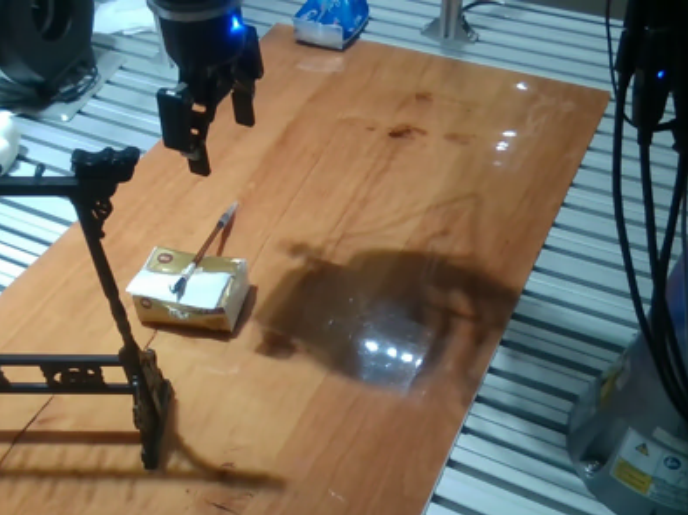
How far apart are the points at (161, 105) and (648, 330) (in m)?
0.48
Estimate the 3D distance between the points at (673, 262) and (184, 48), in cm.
46.7
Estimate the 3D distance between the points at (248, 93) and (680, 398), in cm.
50.8
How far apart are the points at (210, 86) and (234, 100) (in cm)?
9.0
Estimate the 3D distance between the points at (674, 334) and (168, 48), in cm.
50.8
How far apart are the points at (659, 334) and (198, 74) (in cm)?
46.8
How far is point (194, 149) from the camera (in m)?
0.77
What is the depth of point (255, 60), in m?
0.82
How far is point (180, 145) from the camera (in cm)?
75.2
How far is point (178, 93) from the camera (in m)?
0.72
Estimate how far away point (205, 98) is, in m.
0.76
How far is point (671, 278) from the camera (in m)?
0.69
